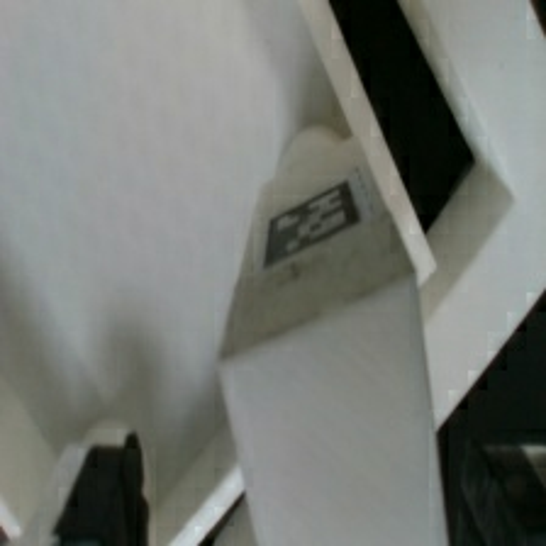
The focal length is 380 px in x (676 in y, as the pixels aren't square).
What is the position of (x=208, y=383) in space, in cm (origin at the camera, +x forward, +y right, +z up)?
(16.5, -3.0, -2.8)

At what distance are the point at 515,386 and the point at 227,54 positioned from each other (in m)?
0.136

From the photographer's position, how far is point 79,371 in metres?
0.168

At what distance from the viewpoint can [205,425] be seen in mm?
170

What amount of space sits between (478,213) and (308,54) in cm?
6.4

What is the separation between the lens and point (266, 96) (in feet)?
0.461

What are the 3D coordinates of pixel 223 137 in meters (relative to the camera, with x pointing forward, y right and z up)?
(0.145, -0.020, 0.028)

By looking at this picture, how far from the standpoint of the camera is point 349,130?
0.139 meters

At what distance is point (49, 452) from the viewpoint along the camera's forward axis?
17.7 centimetres

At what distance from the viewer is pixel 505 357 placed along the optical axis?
0.155 meters

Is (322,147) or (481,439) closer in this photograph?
(322,147)

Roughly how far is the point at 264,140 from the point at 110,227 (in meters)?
0.065

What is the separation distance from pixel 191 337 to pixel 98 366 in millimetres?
42

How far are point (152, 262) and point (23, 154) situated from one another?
0.054m

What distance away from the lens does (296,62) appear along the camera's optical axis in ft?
0.451

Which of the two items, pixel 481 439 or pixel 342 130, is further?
pixel 481 439

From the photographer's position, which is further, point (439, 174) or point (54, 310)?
point (54, 310)

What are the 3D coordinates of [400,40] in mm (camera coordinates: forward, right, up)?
(130, 42, 43)

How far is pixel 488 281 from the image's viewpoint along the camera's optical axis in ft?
0.397

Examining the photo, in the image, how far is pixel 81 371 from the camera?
16.8 cm

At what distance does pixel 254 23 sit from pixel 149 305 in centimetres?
7.7
